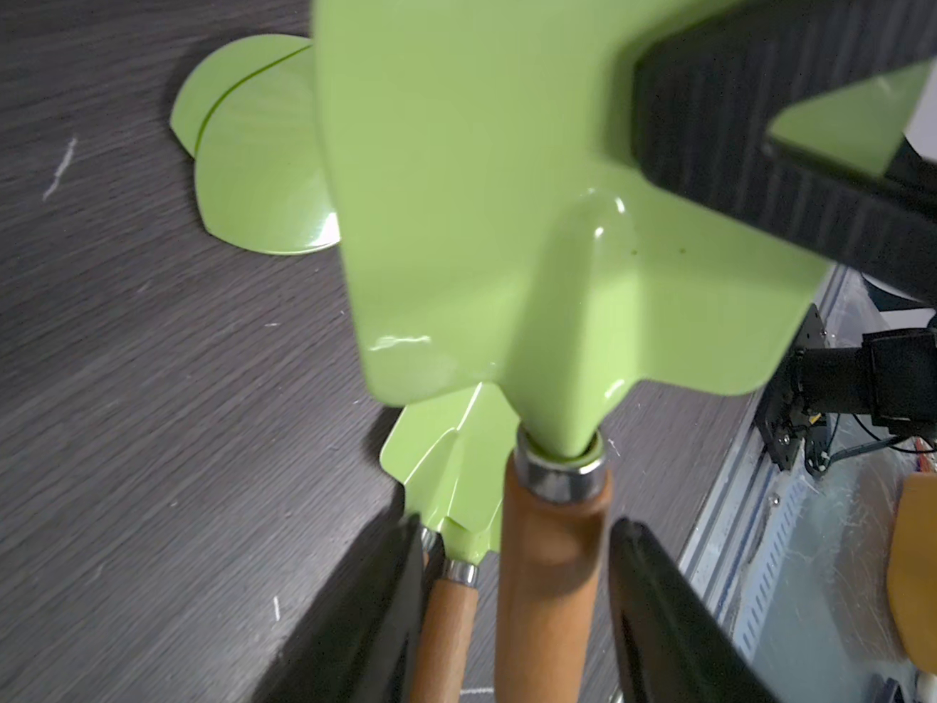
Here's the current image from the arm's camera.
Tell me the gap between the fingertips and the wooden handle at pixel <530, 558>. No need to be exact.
approx 2 cm

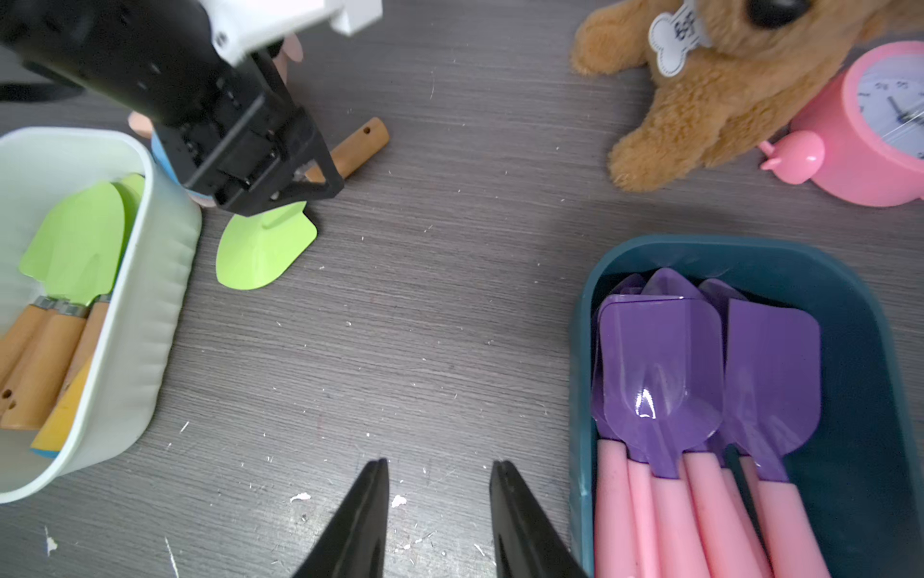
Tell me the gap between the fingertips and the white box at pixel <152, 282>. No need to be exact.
approx 27 cm

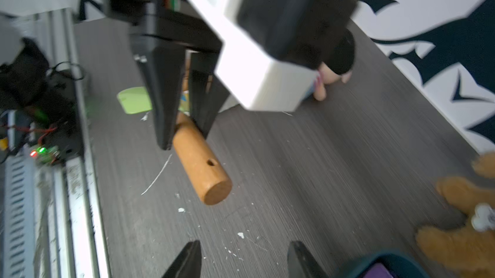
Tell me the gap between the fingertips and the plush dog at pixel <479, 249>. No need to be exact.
approx 38 cm

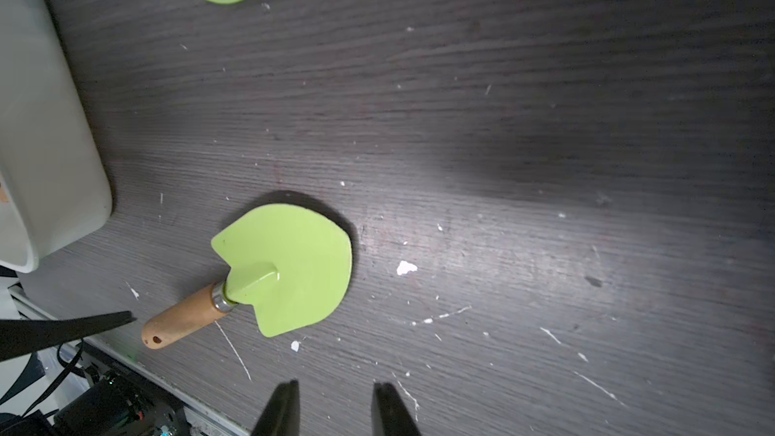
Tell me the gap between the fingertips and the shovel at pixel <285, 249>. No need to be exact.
approx 10 cm

